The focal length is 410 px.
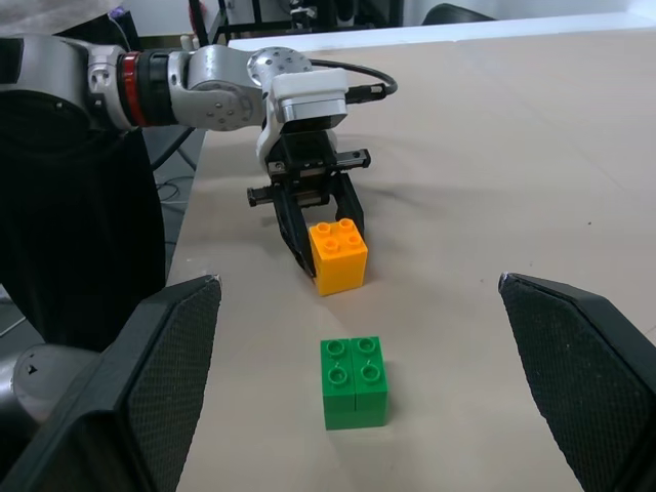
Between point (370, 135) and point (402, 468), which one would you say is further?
point (370, 135)

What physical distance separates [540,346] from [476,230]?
0.780 ft

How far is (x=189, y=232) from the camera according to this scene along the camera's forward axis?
1.094 feet

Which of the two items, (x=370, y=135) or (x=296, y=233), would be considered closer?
(x=296, y=233)

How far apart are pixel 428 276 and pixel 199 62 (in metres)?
0.227

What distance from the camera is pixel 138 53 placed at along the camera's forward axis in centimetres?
30.2

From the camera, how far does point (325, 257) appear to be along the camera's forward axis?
0.247m

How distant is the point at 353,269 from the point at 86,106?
23.1 centimetres

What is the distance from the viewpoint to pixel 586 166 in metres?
0.370

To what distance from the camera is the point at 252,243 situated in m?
0.316

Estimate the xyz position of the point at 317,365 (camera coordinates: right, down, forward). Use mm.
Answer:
(-3, 68, 229)

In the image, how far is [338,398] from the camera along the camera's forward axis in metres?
0.187

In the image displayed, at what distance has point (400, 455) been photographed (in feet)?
0.623

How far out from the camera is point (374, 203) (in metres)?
0.342

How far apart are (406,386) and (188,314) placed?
16.6 cm

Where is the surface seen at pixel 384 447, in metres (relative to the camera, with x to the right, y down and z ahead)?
(0.030, 0.097, 0.193)

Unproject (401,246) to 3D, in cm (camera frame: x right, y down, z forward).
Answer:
(5.8, 0.1, 30.0)

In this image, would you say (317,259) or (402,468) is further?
(317,259)

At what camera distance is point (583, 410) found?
0.071 metres

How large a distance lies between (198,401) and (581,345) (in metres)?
0.074

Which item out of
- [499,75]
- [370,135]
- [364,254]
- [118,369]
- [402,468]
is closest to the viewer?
[118,369]

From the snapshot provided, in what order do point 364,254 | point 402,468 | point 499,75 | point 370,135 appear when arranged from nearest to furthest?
1. point 402,468
2. point 364,254
3. point 370,135
4. point 499,75

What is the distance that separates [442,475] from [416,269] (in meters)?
0.134
